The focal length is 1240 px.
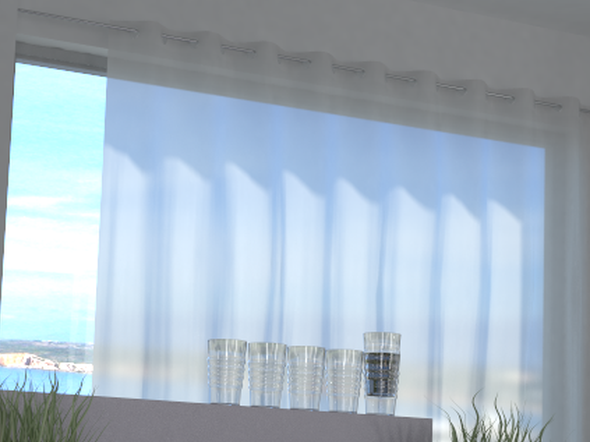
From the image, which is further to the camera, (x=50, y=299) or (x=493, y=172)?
(x=493, y=172)

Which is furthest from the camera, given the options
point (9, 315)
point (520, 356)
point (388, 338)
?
point (520, 356)

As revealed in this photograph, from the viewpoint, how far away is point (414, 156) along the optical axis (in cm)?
602

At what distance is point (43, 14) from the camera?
5.27 metres

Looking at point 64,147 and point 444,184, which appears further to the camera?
point 444,184

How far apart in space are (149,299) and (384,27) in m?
1.86

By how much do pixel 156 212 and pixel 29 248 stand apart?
1.88ft

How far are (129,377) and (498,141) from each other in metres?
2.29

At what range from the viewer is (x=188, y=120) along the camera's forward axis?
551cm

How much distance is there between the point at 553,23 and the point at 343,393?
15.0 feet

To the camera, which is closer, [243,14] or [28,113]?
[28,113]

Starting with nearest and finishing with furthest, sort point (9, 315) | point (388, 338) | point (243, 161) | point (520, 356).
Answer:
point (388, 338) < point (9, 315) < point (243, 161) < point (520, 356)

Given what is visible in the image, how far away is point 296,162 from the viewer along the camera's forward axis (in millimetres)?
5740

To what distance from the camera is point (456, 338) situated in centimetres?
596

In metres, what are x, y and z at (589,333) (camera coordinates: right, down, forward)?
(1.46, 0.57, 6.37)

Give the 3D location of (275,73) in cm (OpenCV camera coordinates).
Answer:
(-9, -67, 572)

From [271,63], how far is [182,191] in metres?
0.74

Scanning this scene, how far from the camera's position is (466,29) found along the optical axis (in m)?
6.37

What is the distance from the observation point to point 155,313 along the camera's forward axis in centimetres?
528

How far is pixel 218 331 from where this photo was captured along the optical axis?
213 inches

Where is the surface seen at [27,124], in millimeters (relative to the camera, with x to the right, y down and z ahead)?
(-1169, -423, 5366)

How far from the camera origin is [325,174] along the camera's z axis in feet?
18.8

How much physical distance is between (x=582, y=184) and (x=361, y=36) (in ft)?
4.56
